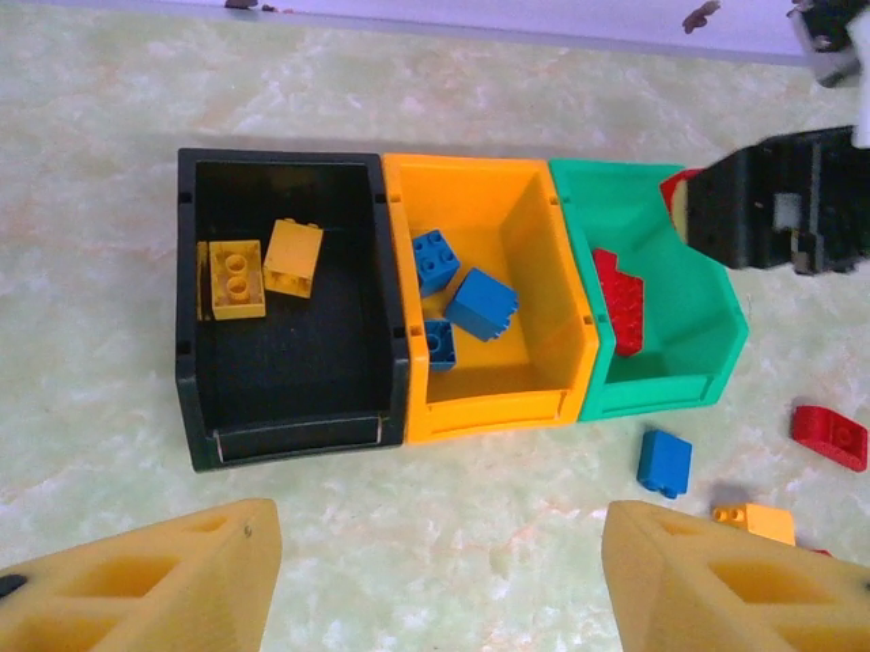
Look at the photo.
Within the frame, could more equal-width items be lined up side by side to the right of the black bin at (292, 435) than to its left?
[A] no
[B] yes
[B]
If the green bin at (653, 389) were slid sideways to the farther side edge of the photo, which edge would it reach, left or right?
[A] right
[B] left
[B]
